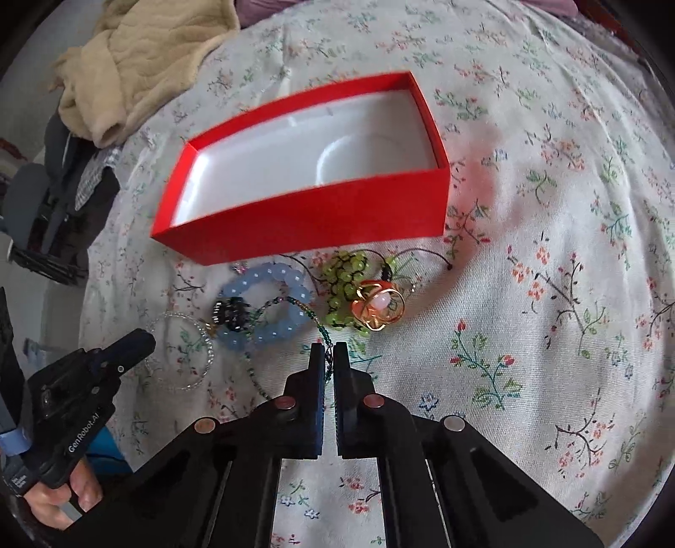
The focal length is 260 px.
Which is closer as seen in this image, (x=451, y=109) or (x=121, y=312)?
(x=451, y=109)

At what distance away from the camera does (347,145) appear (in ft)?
0.453

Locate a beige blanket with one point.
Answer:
(139, 63)

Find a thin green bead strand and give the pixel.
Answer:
(325, 333)

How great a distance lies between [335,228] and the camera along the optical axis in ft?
0.453

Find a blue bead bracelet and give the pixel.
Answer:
(270, 304)

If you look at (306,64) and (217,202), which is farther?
(306,64)

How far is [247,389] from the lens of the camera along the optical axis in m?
0.151

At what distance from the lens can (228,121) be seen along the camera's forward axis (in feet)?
0.510

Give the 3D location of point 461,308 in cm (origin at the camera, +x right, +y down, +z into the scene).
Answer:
(6.8, 1.2, 12.2)

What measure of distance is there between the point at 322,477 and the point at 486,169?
215 mm

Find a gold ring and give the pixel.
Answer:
(380, 310)

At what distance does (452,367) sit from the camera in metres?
0.120

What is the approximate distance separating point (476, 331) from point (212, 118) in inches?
13.95

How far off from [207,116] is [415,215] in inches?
12.43

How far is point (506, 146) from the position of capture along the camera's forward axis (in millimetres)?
133

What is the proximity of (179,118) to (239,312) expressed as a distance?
415 mm

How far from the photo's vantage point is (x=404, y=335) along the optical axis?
132 millimetres

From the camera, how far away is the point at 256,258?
0.178m

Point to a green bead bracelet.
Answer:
(344, 287)

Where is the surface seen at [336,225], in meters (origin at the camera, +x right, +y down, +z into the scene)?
(0.003, -0.032, 0.135)

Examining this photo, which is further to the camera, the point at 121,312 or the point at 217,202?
the point at 121,312
